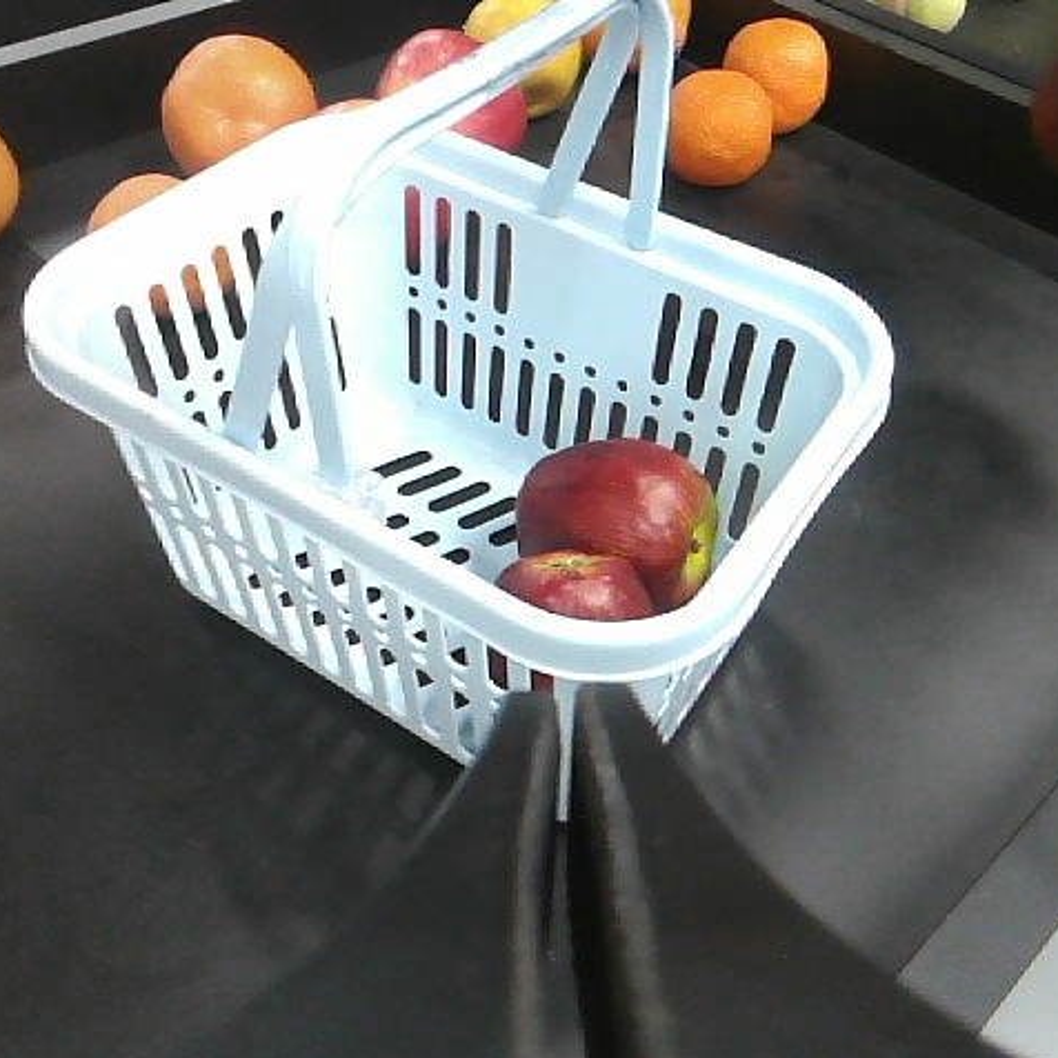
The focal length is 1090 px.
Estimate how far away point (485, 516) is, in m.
0.518
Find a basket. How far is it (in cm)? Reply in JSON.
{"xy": [276, 316], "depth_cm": 28.9}
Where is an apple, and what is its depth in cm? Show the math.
Pixel: (627, 498)
Opposite edges: (529, 473), (711, 549)
Size in pixels = sqrt((711 - 529)^2 + (549 - 473)^2) = 197 px
True size ≈ 8.1 cm
Distance from the camera = focal length * true size / size in pixels = 1090 * 8.1 / 197 = 44.8 cm
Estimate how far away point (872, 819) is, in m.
0.420
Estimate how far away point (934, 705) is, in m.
0.457
